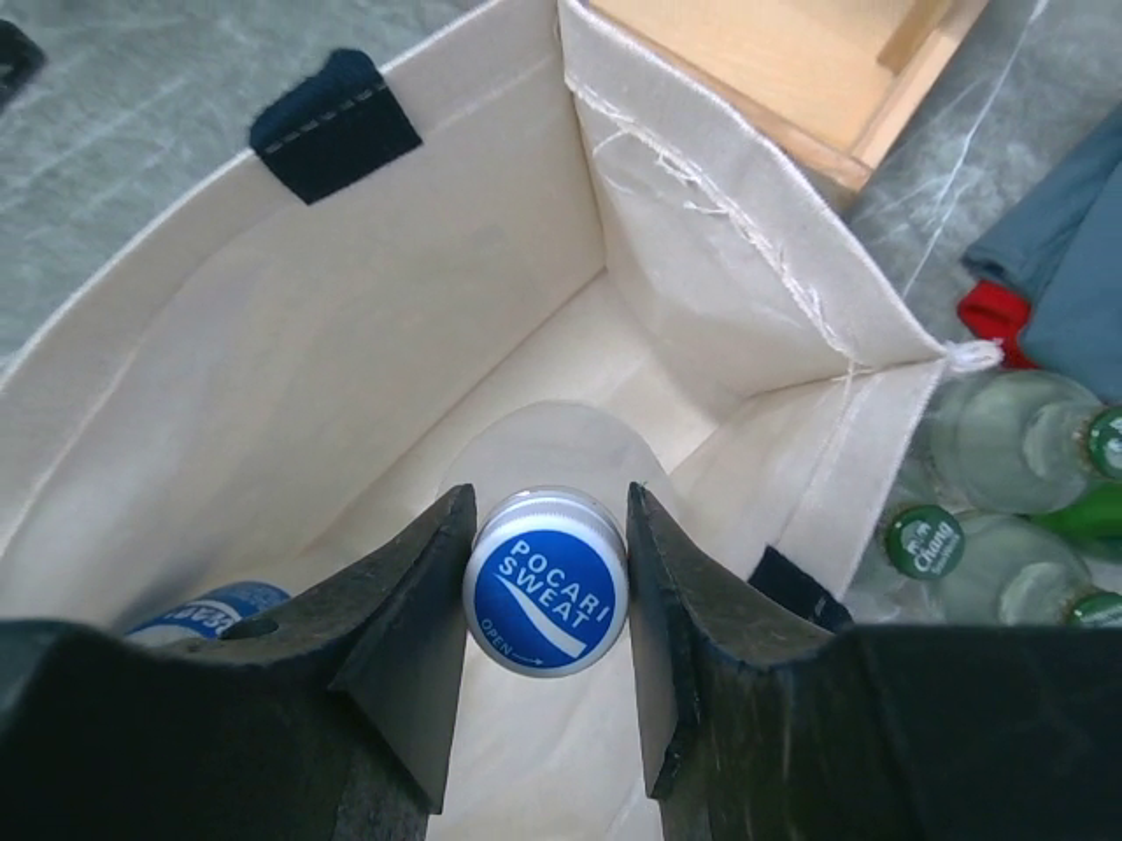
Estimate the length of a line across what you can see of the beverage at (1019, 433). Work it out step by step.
Physical span ≈ 6.0 cm
Edges: (1019, 372), (1019, 512)
Span in pixels = 512 − 372 = 140 px
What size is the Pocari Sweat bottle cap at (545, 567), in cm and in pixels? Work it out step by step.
Physical span ≈ 3.1 cm
Edges: (545, 489), (545, 677)
Span in pixels = 677 − 489 = 188 px
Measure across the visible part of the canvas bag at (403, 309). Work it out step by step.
Physical span ≈ 20.7 cm
Edges: (47, 326), (889, 287)
Span in pixels = √((889 − 47)² + (326 − 287)²) = 843 px
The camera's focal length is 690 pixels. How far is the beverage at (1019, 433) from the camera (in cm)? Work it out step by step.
Distance = focal length × physical span / span in pixels = 690 × 6.0 / 140 = 29.6 cm
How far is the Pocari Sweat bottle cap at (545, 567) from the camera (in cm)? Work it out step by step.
Distance = focal length × physical span / span in pixels = 690 × 3.1 / 188 = 11.4 cm
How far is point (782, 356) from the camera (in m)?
0.216
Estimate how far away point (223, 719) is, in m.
0.049
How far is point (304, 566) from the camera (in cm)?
41.8
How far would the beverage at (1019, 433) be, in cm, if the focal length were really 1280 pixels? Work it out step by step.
Distance = focal length × physical span / span in pixels = 1280 × 6.0 / 140 = 54.9 cm
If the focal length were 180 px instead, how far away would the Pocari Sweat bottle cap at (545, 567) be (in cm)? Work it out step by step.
Distance = focal length × physical span / span in pixels = 180 × 3.1 / 188 = 3.0 cm
